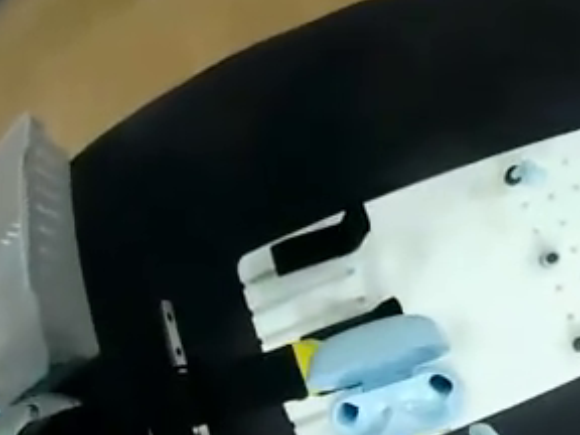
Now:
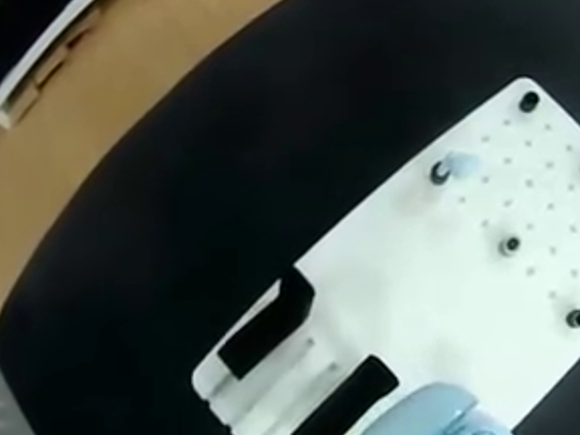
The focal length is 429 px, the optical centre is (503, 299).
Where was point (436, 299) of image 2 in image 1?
[469, 277]
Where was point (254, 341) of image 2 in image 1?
[304, 251]
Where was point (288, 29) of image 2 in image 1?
[433, 7]
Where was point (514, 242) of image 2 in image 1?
[554, 257]
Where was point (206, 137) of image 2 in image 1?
[331, 72]
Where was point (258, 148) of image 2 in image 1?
[371, 97]
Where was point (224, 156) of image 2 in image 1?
[340, 92]
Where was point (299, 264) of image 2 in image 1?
[367, 204]
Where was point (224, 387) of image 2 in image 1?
[263, 278]
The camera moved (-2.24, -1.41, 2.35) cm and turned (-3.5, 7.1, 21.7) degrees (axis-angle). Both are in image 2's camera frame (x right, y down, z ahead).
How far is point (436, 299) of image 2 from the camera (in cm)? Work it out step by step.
In image 1: (469, 277)
Lens distortion: small
Corrected for the turn = (469, 277) rotated by (3.5, -7.1, -21.7) degrees = (405, 275)
Shift in x = 405 - 436 = -31 px
Pixels from centre = 405 - 503 = -98 px
Depth = (focal length * move right - pixels from centre * move ahead) / shift = (429 * (-2.24) - (-98) * 2.35) / (-31) = (-960.96 - (-230.3)) / (-31) = -730.66 / (-31) = 23.6 cm
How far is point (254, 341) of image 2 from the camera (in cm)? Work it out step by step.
In image 1: (304, 251)
Lens distortion: too large to triangulate
Depth ~ 19.7 cm
